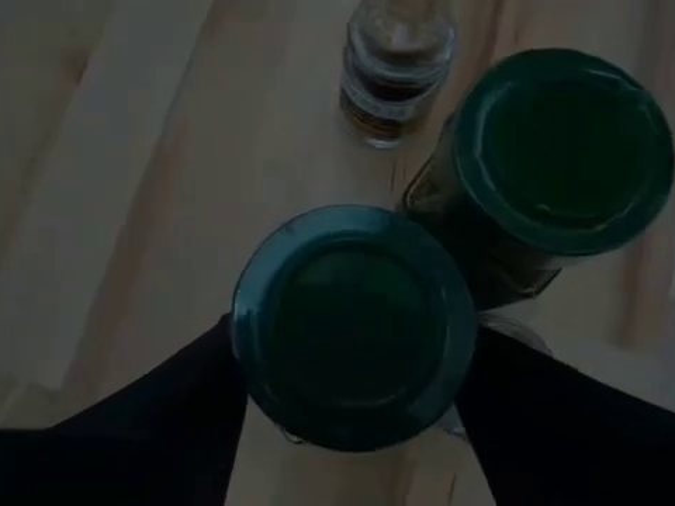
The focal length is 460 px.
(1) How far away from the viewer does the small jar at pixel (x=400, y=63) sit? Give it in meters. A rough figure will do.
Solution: 0.16 m
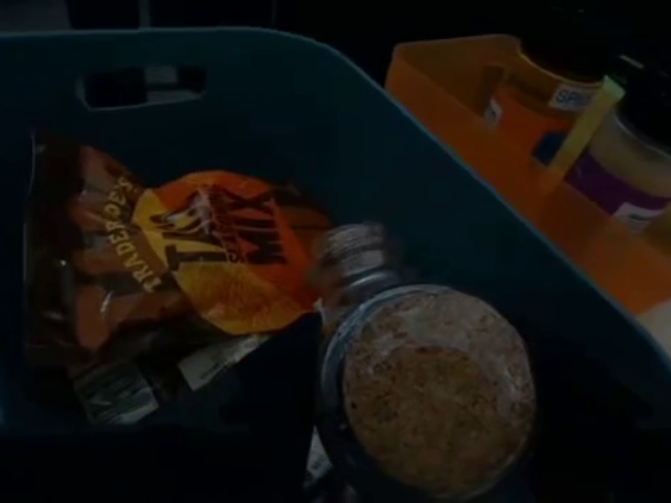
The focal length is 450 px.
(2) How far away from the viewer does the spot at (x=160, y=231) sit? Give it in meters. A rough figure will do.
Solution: 0.15 m
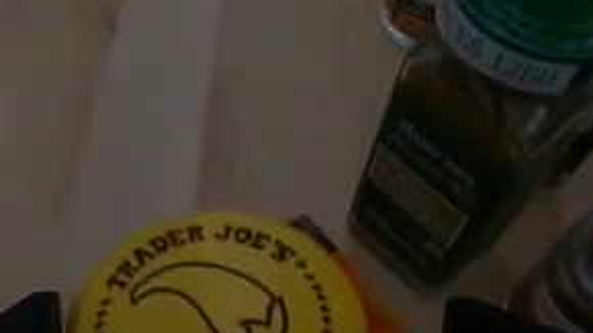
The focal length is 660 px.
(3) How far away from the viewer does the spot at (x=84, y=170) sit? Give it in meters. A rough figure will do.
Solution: 0.25 m
